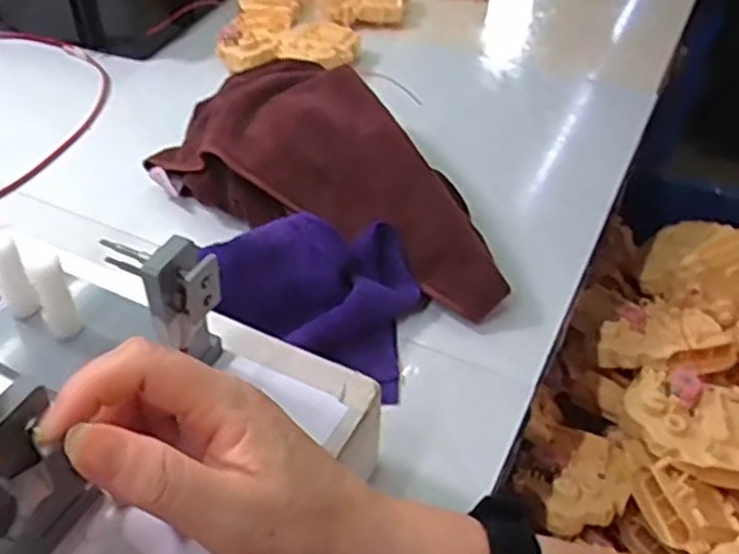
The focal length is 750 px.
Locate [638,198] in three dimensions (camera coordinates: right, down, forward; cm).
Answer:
(28.1, -8.4, 82.8)

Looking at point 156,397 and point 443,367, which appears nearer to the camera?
point 156,397

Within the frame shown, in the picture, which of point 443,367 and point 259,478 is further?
point 443,367

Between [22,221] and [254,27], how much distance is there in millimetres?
336

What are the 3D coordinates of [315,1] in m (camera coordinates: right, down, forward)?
(-0.063, -0.318, 0.854)

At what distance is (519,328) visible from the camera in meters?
0.51

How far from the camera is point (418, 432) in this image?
0.45 metres

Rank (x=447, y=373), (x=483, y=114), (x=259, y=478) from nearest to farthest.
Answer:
(x=259, y=478)
(x=447, y=373)
(x=483, y=114)

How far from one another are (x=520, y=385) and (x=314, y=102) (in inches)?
10.26

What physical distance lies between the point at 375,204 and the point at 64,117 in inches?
13.92

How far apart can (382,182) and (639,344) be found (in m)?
0.24

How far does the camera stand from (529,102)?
745mm

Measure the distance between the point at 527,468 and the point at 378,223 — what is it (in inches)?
7.81

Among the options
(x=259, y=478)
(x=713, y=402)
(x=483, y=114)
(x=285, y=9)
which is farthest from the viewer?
(x=285, y=9)

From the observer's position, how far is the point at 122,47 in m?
0.79

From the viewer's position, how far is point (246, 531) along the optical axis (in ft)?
0.84

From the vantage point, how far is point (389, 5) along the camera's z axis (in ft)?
2.81

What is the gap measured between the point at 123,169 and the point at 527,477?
41.3 cm

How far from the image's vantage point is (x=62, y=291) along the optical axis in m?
0.37

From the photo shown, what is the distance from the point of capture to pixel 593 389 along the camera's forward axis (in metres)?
0.62

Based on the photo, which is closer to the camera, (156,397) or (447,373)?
(156,397)

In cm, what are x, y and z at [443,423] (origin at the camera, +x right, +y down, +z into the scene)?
(4.2, 8.6, 45.6)

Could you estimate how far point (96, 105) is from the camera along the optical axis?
2.335 ft
